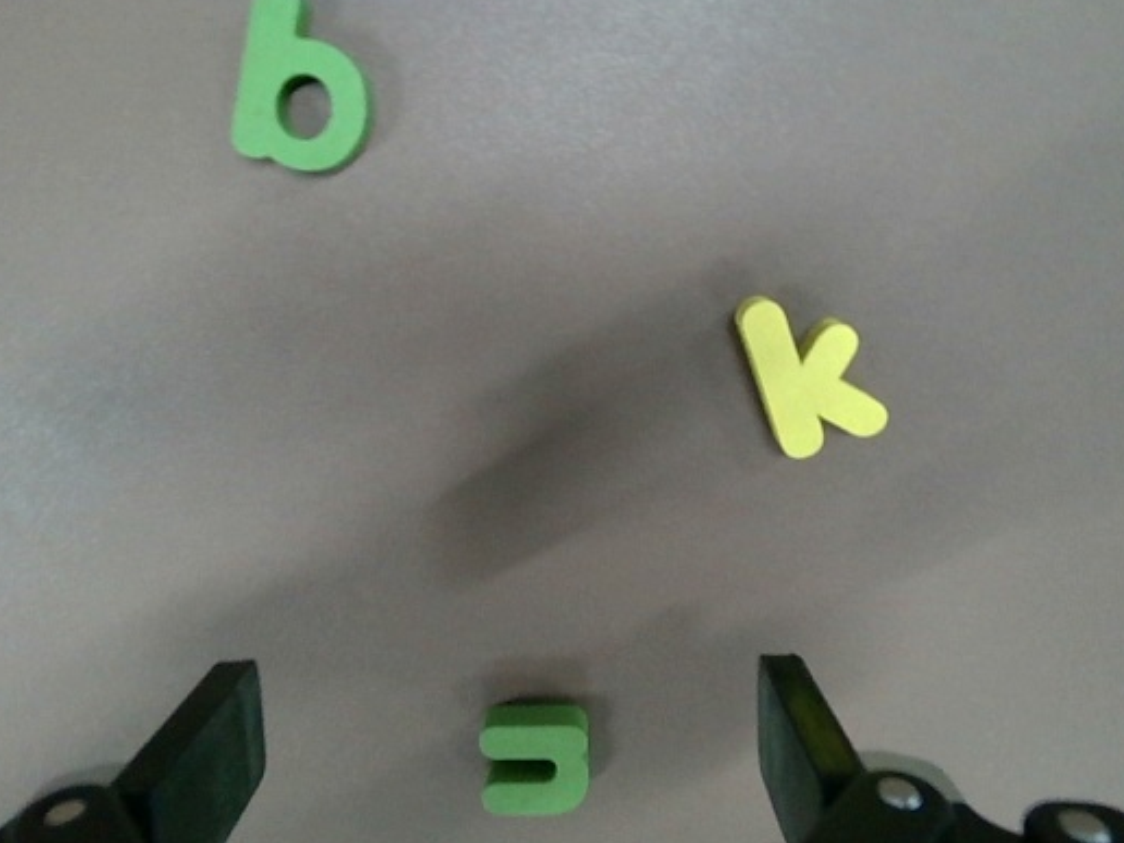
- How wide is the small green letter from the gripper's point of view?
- 2.3 centimeters.
